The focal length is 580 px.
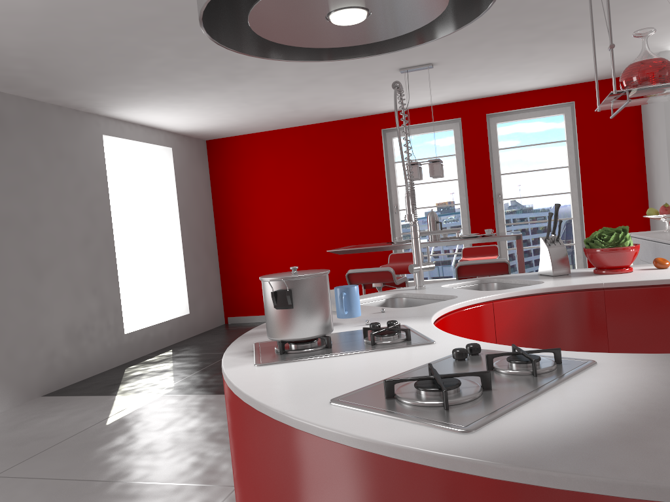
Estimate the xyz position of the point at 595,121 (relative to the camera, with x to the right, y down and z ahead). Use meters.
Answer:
(3.00, -1.49, 6.70)

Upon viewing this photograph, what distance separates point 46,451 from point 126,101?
3345 mm

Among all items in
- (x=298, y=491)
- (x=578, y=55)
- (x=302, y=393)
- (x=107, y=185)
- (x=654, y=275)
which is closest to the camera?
(x=298, y=491)

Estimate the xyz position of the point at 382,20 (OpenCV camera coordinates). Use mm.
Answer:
(109, -529, 1330)

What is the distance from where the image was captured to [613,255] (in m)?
2.47

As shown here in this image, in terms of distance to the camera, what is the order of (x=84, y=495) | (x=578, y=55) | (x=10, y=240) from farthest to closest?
1. (x=578, y=55)
2. (x=10, y=240)
3. (x=84, y=495)

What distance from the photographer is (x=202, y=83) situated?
5.21m

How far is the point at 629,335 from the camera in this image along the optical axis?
226cm

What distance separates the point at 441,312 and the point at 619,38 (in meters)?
4.26

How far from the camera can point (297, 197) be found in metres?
7.80

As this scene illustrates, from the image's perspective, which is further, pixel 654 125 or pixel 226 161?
pixel 226 161

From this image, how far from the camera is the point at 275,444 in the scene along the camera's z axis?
41.5 inches

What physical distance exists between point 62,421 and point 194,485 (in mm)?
1838

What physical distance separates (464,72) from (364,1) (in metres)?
4.81

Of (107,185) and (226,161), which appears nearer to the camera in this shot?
(107,185)

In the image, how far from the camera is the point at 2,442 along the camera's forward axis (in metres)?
3.83

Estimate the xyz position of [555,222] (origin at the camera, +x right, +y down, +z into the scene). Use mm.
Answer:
(1003, -129, 2637)

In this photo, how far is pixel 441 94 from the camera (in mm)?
6614

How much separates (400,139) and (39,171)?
400 centimetres

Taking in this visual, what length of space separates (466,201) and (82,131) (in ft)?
14.6

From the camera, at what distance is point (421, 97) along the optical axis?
669 cm

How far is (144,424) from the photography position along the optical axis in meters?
3.92
